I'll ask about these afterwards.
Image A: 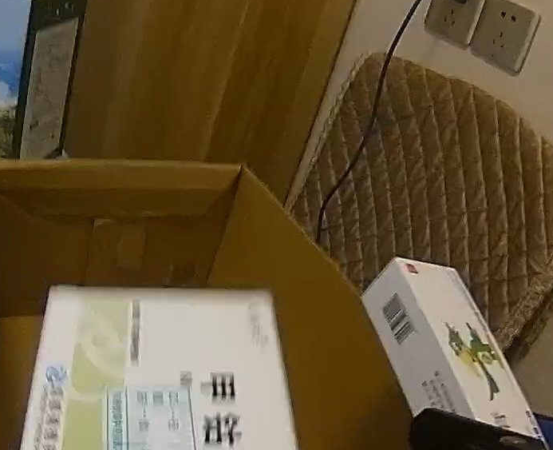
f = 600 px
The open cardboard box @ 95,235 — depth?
The depth is 0.398 meters.

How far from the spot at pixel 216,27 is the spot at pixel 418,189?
It comes to 0.343 meters.

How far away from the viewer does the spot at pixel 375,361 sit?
0.320 meters from the camera.

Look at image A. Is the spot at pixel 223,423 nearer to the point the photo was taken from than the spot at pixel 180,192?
yes

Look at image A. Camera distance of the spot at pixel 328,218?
About 0.881 meters.

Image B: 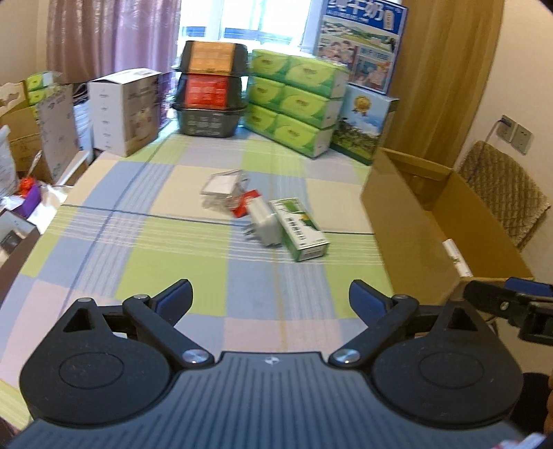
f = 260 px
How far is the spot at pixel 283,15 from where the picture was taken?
It's roughly 1.353 meters from the lens.

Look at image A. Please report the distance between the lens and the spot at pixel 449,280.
About 0.239 meters.

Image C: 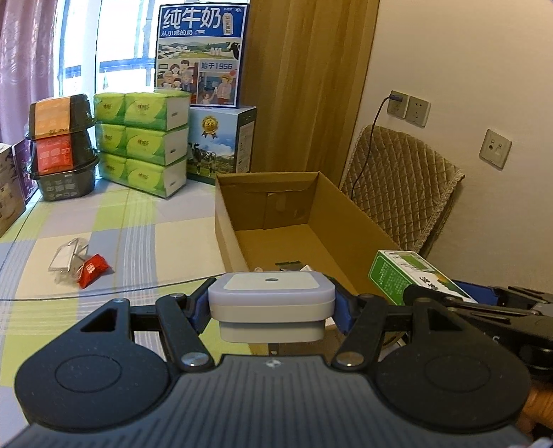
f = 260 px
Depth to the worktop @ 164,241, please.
It's about 0.480 meters away.

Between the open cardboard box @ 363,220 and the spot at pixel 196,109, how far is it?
Estimated: 0.464 meters.

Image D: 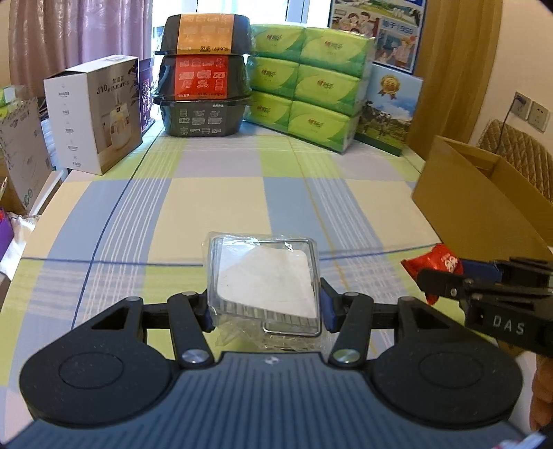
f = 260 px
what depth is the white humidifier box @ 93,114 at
Maybe 0.301 meters.

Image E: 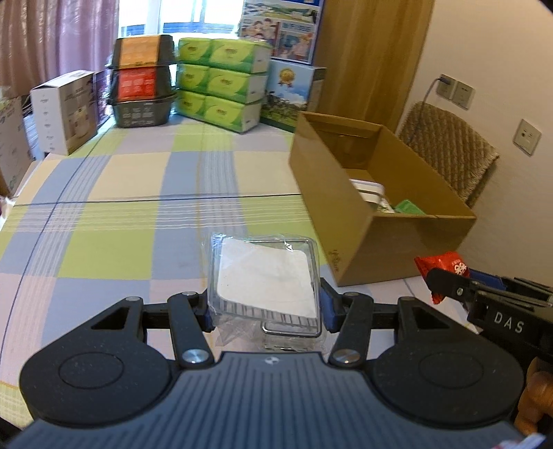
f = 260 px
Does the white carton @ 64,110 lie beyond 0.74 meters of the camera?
no

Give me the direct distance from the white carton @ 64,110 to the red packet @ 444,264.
Roughly 0.717 meters.

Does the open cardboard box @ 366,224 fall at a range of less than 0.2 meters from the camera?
no

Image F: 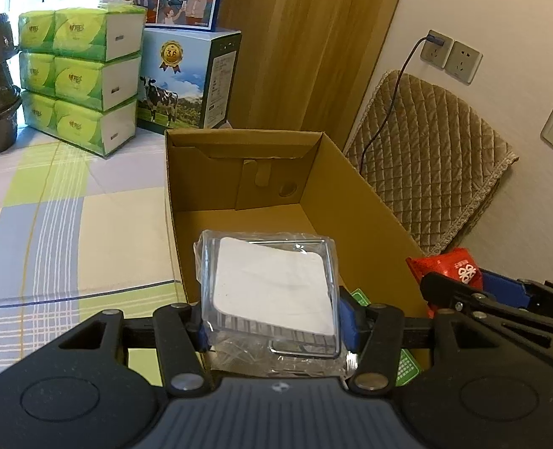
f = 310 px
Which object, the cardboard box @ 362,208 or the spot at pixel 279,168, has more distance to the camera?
Farther: the spot at pixel 279,168

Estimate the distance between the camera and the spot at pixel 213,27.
Approximately 0.461 meters.

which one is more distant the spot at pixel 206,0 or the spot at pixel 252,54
Farther: the spot at pixel 252,54

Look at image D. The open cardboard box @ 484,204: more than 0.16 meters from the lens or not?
yes

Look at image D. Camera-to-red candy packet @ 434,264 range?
That's 0.169 meters.

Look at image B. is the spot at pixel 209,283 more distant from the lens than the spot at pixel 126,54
no

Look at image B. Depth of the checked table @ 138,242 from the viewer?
About 0.358 meters from the camera.

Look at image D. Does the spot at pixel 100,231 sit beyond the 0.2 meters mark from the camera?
yes

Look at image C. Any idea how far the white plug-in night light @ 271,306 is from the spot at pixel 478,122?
The distance is about 0.778 meters.

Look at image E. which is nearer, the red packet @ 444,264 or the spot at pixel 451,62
I'd say the red packet @ 444,264.

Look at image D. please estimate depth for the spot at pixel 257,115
Maybe 0.568 meters.

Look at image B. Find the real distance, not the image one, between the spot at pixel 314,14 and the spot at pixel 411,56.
Roughly 1.047 meters.

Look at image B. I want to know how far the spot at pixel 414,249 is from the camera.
About 0.321 meters from the camera.

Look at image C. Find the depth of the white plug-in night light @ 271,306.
About 0.112 meters from the camera.

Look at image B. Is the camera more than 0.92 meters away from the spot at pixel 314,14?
yes

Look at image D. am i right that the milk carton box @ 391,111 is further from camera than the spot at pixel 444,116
no

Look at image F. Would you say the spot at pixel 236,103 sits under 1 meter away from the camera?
yes

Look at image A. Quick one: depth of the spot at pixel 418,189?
Roughly 0.778 meters.

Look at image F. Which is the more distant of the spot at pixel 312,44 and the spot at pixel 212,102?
I'd go with the spot at pixel 312,44.

